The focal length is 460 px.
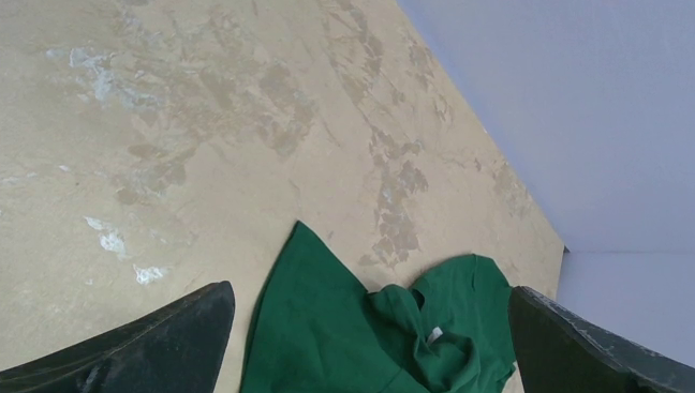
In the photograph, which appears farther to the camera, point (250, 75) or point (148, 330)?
point (250, 75)

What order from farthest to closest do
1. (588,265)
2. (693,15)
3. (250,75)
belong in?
(588,265) → (693,15) → (250,75)

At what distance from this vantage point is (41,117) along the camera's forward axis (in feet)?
1.104

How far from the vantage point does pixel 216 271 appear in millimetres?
415

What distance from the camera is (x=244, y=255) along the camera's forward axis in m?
0.436

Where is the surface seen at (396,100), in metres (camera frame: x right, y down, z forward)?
(0.065, -0.126, 0.609)

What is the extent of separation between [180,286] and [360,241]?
216mm

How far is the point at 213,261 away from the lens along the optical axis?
0.414 meters

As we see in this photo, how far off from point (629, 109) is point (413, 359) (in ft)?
1.607

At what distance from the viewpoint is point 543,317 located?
0.110 m

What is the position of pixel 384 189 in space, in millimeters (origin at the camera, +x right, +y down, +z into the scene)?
(47, -9, 579)

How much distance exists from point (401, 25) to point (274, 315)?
0.420 metres

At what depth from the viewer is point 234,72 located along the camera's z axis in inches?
17.48

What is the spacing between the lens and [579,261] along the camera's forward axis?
1013 mm

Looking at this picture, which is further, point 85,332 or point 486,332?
point 486,332

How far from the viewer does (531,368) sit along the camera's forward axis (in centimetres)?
11.7

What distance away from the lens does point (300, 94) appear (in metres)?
0.498

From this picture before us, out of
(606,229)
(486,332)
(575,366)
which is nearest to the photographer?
(575,366)

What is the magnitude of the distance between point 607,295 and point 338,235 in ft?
2.368

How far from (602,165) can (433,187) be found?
332mm

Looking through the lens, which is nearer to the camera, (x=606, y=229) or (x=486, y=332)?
(x=486, y=332)

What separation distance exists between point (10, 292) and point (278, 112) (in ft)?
0.860

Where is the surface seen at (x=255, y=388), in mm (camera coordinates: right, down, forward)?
(-82, 174, 420)
